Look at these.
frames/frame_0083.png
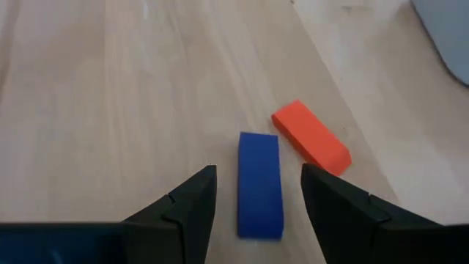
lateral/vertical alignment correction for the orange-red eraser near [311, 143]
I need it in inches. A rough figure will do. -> Approximately 1 inch to the right and 0 inches up.
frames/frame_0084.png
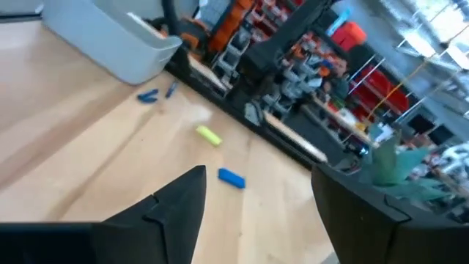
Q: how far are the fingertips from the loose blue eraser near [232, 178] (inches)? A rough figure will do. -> Around 11 inches, I'd say.
